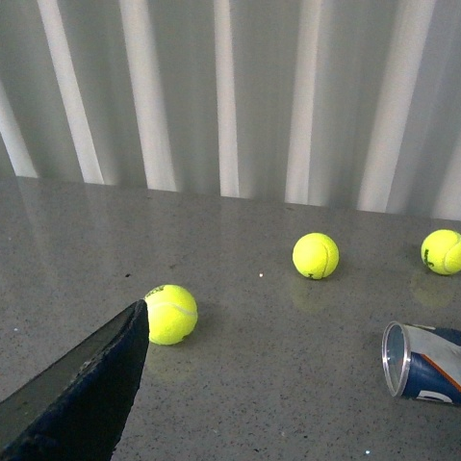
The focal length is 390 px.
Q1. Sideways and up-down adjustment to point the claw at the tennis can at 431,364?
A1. right: 15.2cm / down: 22.4cm

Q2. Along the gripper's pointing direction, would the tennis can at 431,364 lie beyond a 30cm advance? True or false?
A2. false

